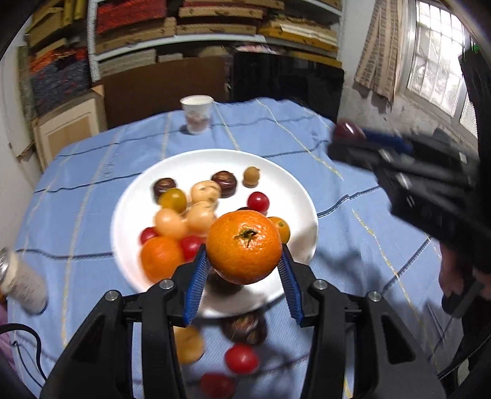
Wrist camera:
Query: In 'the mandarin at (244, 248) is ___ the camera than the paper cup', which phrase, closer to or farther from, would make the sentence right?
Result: closer to
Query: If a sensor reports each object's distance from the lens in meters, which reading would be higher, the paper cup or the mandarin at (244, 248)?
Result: the paper cup
